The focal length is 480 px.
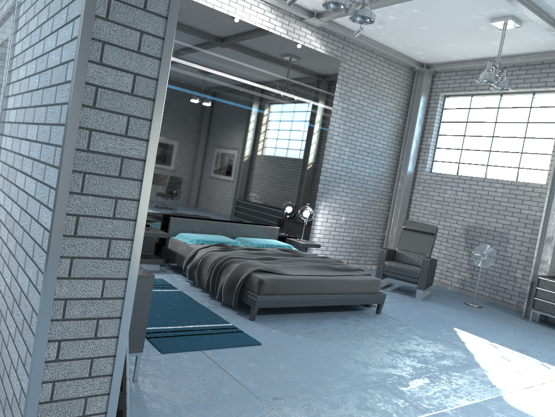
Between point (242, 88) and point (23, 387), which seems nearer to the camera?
point (23, 387)

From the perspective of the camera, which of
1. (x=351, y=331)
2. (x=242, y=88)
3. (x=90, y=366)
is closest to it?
(x=90, y=366)

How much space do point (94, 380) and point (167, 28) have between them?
1273 mm

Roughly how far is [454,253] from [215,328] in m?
5.62

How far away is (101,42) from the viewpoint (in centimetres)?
157

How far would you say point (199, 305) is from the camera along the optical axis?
4848mm

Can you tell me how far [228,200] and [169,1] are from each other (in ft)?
17.7

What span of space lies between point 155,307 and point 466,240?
5828 millimetres

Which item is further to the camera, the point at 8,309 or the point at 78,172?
the point at 8,309

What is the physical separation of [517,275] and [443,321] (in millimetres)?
2340

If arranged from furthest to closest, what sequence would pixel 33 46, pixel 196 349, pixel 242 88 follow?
pixel 242 88 → pixel 196 349 → pixel 33 46

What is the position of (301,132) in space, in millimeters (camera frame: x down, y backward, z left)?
(-1212, -7649, -384)

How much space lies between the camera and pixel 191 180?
6625 millimetres

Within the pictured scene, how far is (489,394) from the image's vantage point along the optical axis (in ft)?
12.5

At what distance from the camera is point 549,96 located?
764 cm

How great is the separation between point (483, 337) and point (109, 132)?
5.21 metres

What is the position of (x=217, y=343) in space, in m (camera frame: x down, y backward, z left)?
(1.09, -3.86, 0.48)

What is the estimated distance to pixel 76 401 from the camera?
169cm

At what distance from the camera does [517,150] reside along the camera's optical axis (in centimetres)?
797

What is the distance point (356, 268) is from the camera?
594cm

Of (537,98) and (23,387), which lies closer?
(23,387)

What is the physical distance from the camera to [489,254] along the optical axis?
23.8 feet

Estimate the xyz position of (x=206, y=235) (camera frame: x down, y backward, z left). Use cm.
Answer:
(36, -645, 95)
